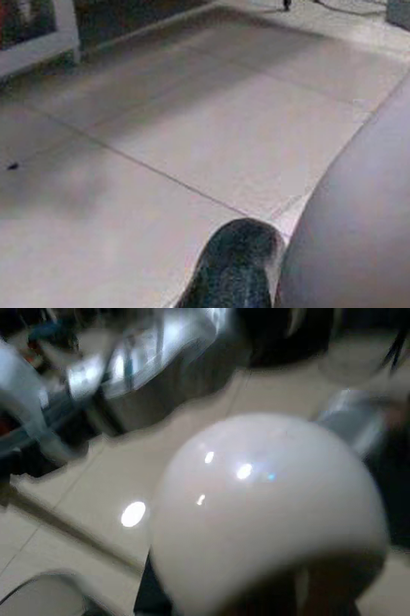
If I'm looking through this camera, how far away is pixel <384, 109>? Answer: About 6.2 cm
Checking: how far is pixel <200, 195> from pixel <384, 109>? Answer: About 106.5 cm
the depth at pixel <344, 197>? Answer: About 5.8 cm
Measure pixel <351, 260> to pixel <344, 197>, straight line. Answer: About 0.6 cm
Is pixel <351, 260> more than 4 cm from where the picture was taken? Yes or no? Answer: Yes
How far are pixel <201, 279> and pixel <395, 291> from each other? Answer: About 2.4 cm
